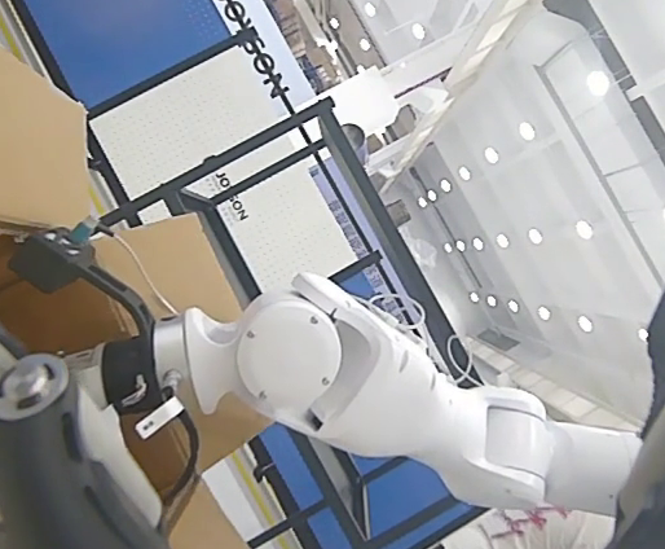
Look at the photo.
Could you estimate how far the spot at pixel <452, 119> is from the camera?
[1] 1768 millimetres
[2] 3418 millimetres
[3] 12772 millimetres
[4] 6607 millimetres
4
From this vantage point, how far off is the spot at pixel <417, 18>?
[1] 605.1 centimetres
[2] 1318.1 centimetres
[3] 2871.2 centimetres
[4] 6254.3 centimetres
1
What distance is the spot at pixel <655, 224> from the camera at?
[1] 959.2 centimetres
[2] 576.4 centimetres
2
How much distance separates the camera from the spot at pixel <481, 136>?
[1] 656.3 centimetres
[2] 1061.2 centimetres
1
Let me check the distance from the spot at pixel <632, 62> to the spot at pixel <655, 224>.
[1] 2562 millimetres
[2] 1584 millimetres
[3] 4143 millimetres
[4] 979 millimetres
2
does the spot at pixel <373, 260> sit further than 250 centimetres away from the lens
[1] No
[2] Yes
2
